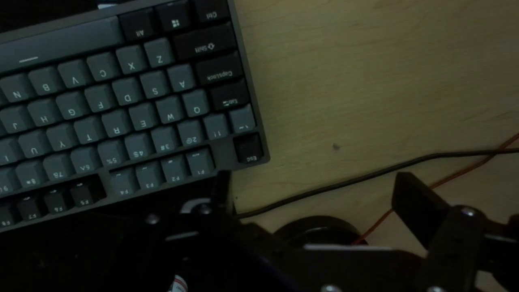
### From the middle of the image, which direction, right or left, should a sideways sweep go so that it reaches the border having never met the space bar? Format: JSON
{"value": "right"}

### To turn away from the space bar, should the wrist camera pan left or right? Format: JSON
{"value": "right"}

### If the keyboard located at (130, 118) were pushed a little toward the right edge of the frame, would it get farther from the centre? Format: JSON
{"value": "no"}

